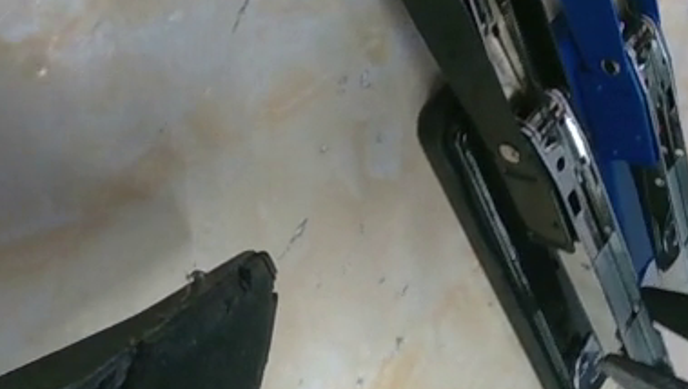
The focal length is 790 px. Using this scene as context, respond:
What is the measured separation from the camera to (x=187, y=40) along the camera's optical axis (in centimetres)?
15.3

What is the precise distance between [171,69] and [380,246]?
0.07m

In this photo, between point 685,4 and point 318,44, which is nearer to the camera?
point 318,44

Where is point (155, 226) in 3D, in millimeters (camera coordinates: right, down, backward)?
(-35, 6, -159)

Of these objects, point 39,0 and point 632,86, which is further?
point 632,86

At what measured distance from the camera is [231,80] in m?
0.16

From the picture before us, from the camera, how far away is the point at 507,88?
0.18 metres

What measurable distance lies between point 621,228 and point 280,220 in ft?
0.41

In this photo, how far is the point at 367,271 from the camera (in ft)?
0.66

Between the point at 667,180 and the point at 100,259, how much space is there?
175 millimetres

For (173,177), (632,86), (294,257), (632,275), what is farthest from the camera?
(632,275)

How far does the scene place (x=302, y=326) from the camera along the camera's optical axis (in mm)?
192

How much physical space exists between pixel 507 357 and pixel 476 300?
3.3 centimetres

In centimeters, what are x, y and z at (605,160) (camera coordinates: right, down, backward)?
(8.5, -1.1, -24.4)

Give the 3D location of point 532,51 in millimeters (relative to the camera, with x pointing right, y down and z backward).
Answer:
(45, -34, -183)

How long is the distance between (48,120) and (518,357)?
0.577 feet

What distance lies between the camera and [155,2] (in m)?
0.15

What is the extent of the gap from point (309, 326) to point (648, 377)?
4.30 inches

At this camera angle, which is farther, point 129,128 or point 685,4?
point 685,4

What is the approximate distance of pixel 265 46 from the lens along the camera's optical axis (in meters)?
0.17

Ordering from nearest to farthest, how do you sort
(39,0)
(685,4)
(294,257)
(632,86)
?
(39,0) → (294,257) → (632,86) → (685,4)

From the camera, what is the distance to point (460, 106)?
0.650ft

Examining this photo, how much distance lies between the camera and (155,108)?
0.500 feet
